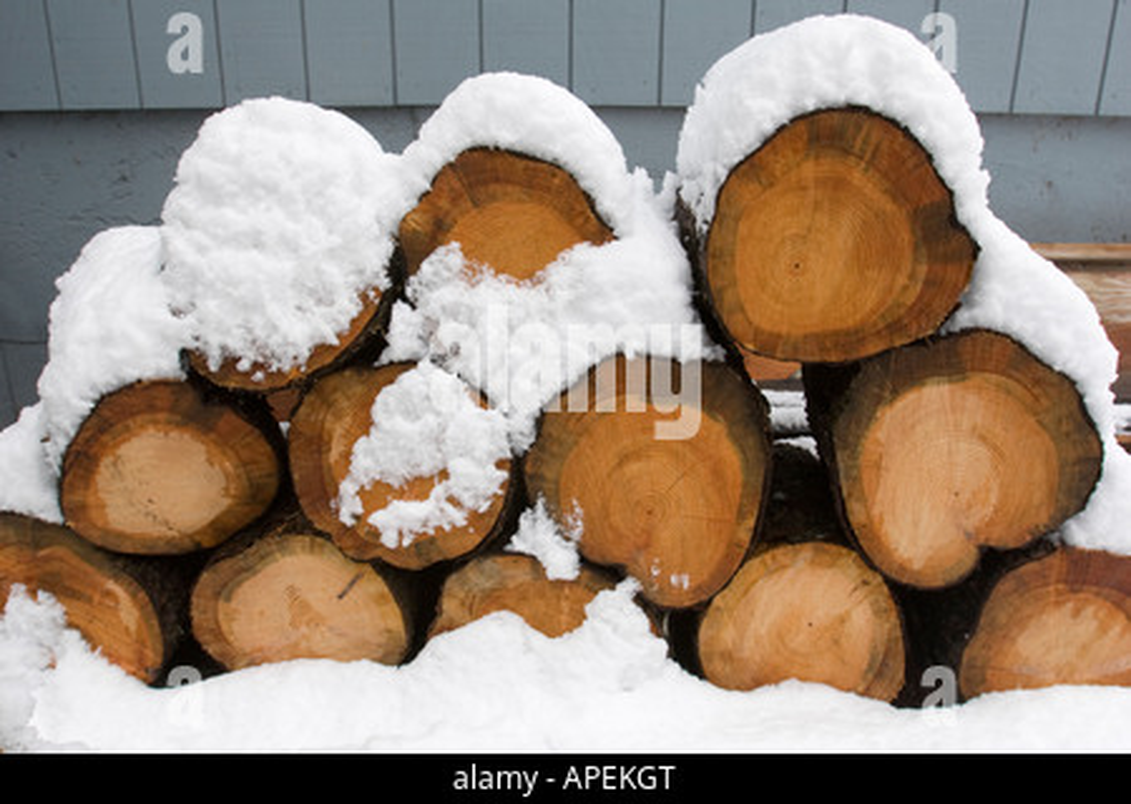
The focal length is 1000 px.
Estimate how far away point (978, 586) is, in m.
1.063
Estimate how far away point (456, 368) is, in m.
1.028
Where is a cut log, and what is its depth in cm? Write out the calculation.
Pixel: (953, 453)
Edge pixels: (823, 453), (1102, 453)
Span in pixels = 1102 - 823 = 279 px
True span: about 28.0 cm
Distance = focal length * true span / span in pixels = 1000 * 28.0 / 279 = 100.4 cm
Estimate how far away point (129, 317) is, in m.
1.035
